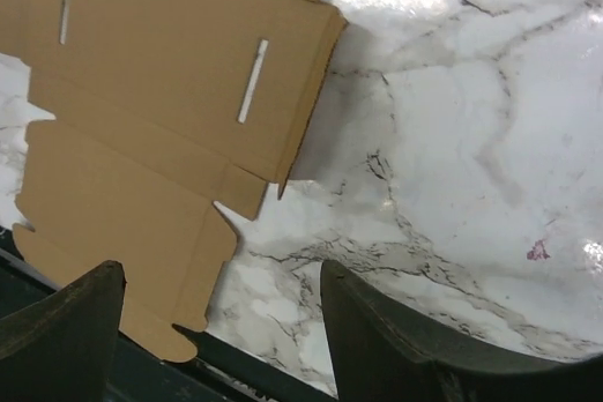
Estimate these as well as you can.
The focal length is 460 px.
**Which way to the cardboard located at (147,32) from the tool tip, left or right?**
left

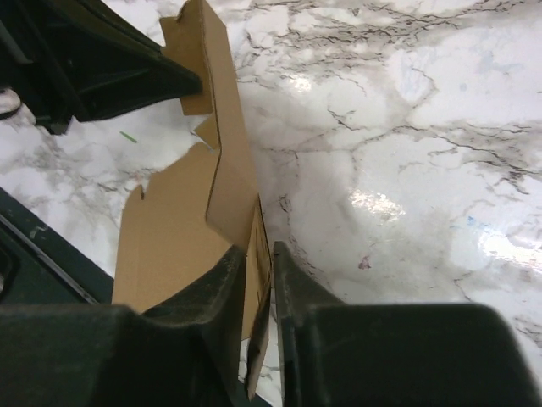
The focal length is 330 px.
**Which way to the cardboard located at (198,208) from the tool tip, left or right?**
left

